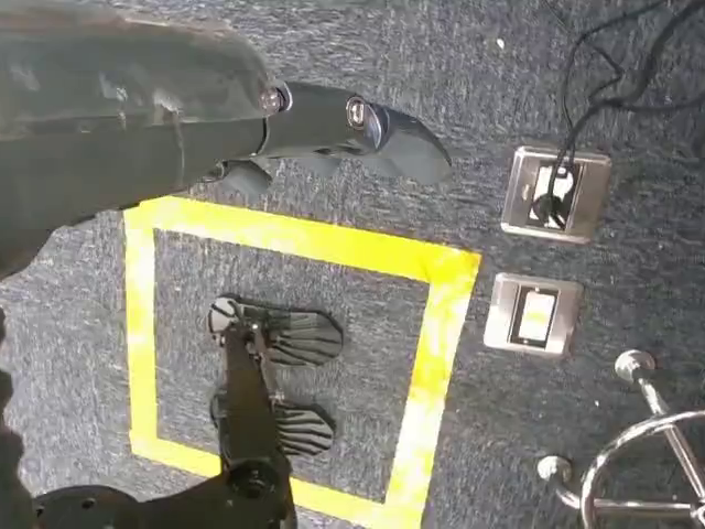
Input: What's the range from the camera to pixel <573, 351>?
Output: In this image, the depth of pixel <573, 351> is roughly 24.3 inches.
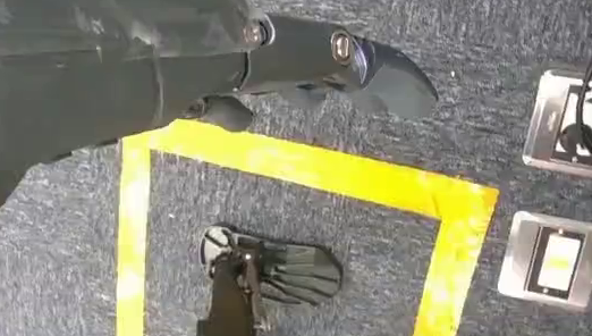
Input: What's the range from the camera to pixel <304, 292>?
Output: In this image, the depth of pixel <304, 292> is roughly 25.5 inches.
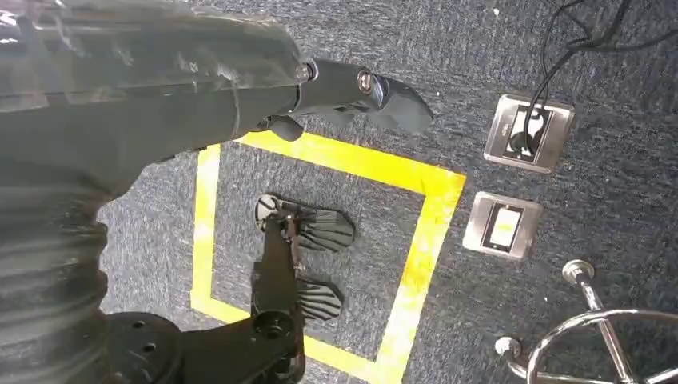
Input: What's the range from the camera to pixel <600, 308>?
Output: In this image, the depth of pixel <600, 308> is roughly 19.0 inches.
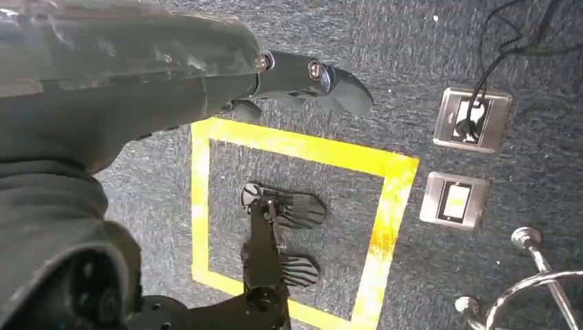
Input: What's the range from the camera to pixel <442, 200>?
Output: In this image, the depth of pixel <442, 200> is roughly 22.1 inches.
